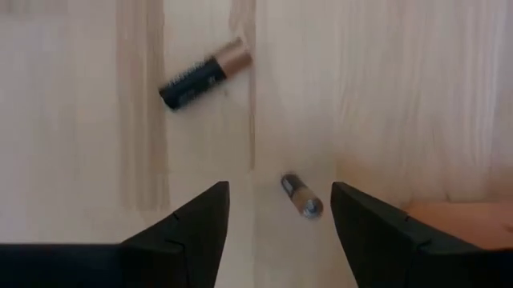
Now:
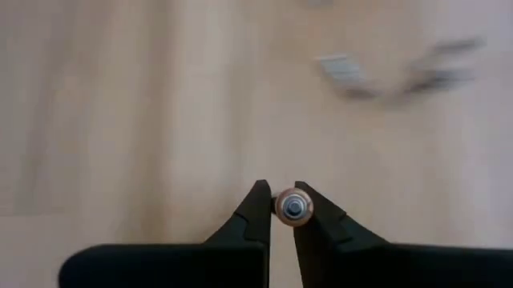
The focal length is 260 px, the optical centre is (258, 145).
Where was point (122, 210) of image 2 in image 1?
[113, 19]
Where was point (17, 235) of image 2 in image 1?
[12, 42]
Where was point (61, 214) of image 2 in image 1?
[50, 22]
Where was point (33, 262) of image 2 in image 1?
[34, 71]
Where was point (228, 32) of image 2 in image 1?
out of view
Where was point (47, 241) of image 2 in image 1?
[43, 50]
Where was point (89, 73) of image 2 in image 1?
out of view
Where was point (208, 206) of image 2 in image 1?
[210, 19]
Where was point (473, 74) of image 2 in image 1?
out of view
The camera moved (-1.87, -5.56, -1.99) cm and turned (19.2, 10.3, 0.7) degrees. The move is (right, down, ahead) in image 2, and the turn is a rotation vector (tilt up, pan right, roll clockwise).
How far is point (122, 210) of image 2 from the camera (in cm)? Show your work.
Same point in image 1: (113, 19)
Lens distortion: small
Without the rotation = (113, 19) rotated by (-19.2, -10.3, -0.7) degrees = (63, 108)
Parallax in y = 108 - 210 = -102 px
Pixels from centre = 108 - 145 = -37 px
Depth = (focal length * move down - pixels from centre * move ahead) / parallax = (260 * (-5.56) - (-37) * (-1.99)) / (-102) = (-1445.6 - 73.63) / (-102) = -1519.23 / (-102) = 14.9 cm
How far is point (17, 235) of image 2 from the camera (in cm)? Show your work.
Same point in image 1: (12, 42)
Lens distortion: small
Without the rotation = (12, 42) rotated by (-19.2, -10.3, -0.7) degrees = (-70, 127)
Parallax in y = 127 - 235 = -108 px
Pixels from centre = 127 - 145 = -18 px
Depth = (focal length * move down - pixels from centre * move ahead) / parallax = (260 * (-5.56) - (-18) * (-1.99)) / (-108) = (-1445.6 - 35.82) / (-108) = -1481.42 / (-108) = 13.7 cm
